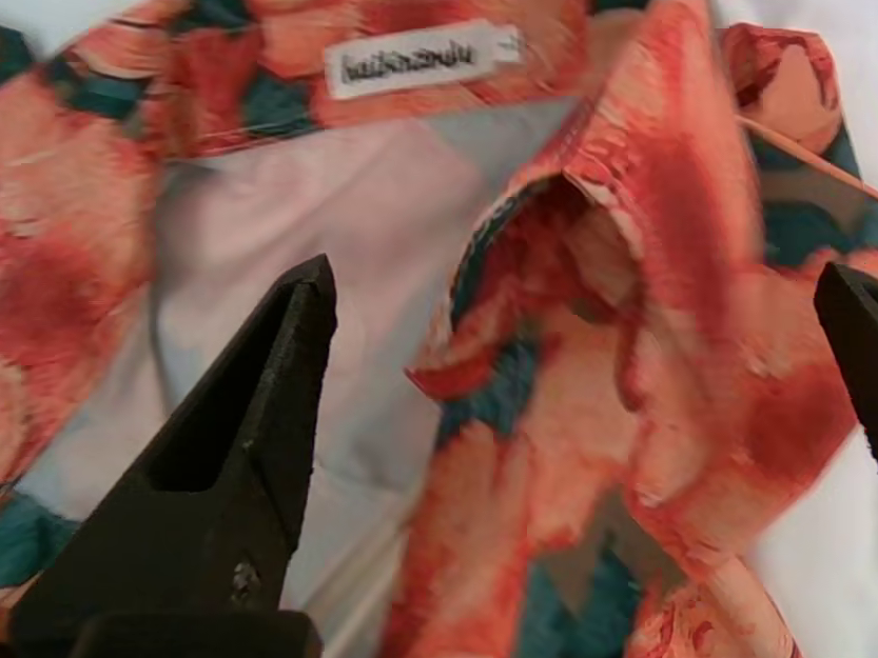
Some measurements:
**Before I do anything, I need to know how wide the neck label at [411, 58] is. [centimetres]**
I'd put it at 1.7 centimetres.

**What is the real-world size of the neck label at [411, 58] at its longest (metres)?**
Around 0.061 metres, longest side.

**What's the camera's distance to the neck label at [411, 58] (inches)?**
Approximately 8.1 inches.

